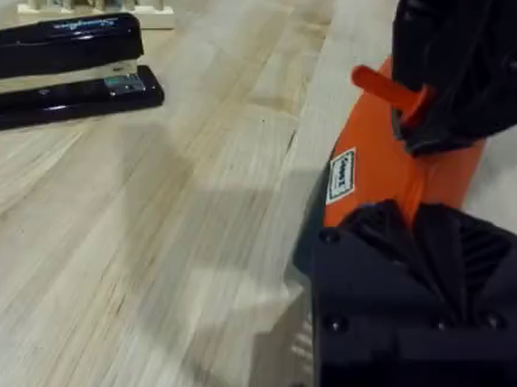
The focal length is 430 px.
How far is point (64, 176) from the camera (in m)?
0.27
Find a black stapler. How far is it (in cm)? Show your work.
Pixel: (48, 72)
Edge pixels: (32, 25), (47, 122)
Size in pixels = √((47 − 32)² + (122 − 25)²) = 98 px
Actual size ≈ 6.3 cm
Depth = focal length × actual size ÷ size in pixels = 430 × 6.3 ÷ 98 = 27.6 cm
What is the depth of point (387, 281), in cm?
14.2
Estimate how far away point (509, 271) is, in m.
0.14
